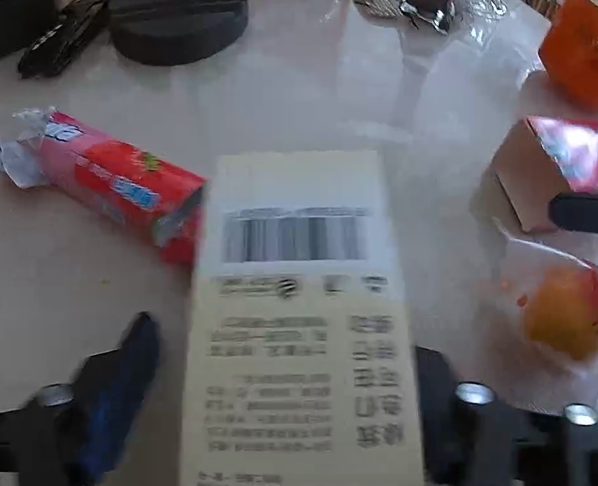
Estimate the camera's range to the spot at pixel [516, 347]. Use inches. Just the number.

5.1

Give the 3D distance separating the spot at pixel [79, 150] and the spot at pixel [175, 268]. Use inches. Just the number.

2.4

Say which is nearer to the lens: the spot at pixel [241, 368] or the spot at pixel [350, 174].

spot at pixel [241, 368]

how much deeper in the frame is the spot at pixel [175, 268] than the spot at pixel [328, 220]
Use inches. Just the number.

1.5

